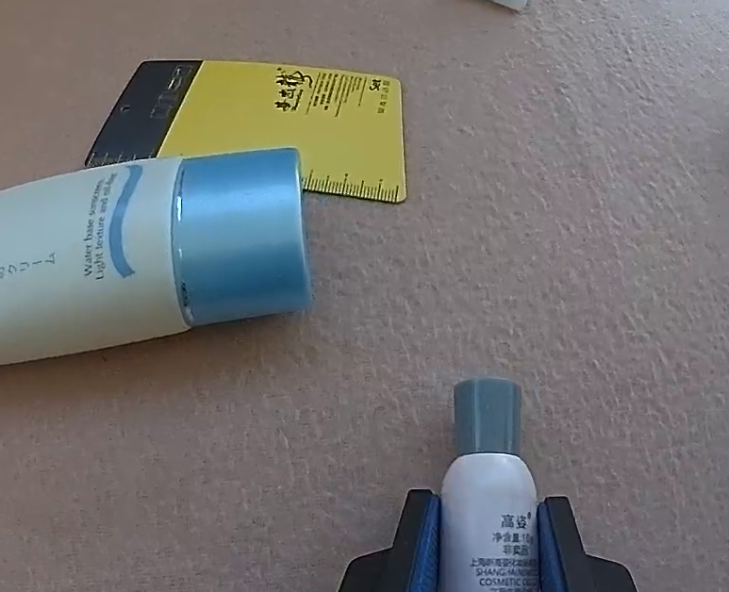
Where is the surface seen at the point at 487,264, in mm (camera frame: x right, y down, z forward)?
(34, -9, 163)

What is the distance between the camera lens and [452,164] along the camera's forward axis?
0.178 metres

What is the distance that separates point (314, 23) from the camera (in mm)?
205

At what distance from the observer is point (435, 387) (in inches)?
5.74

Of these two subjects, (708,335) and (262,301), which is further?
(708,335)

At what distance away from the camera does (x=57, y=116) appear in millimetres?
181

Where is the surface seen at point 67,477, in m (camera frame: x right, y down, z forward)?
(-0.078, 0.043, 0.130)

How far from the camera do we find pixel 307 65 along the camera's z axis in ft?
0.638

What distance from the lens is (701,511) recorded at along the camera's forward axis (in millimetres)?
133

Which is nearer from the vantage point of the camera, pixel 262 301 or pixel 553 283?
pixel 262 301

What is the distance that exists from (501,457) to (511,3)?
188 millimetres

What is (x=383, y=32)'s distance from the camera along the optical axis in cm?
20.5

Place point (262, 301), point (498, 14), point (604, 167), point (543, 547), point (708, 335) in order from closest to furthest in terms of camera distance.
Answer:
1. point (543, 547)
2. point (262, 301)
3. point (708, 335)
4. point (604, 167)
5. point (498, 14)

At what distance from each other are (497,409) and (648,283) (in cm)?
7.6

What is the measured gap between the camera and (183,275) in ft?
0.417

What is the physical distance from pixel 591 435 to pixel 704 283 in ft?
0.229

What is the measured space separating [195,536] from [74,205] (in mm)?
84

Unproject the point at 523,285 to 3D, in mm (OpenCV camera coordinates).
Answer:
(45, -3, 160)

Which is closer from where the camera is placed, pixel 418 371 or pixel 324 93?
pixel 418 371

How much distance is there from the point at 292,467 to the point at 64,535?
63mm

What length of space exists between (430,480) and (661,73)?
7.60 inches

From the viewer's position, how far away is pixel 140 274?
0.125 metres

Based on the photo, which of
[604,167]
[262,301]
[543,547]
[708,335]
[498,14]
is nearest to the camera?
[543,547]
